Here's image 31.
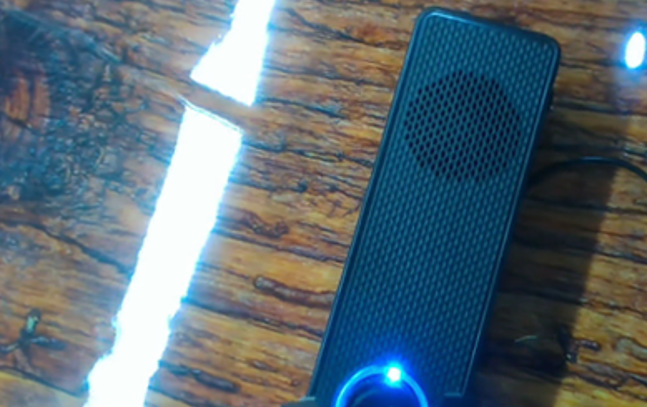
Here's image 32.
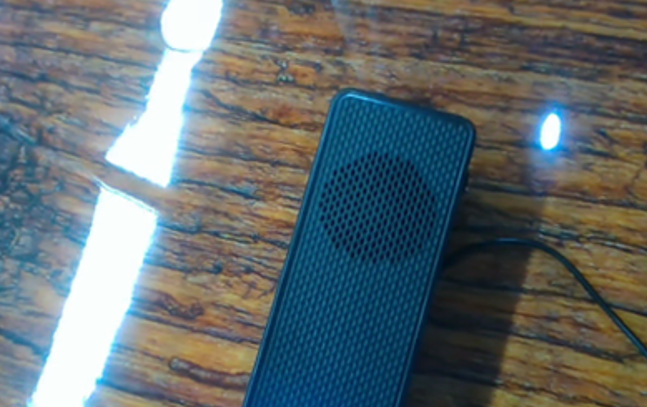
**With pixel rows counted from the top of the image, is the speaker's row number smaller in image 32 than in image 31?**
no

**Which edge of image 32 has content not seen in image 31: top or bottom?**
top

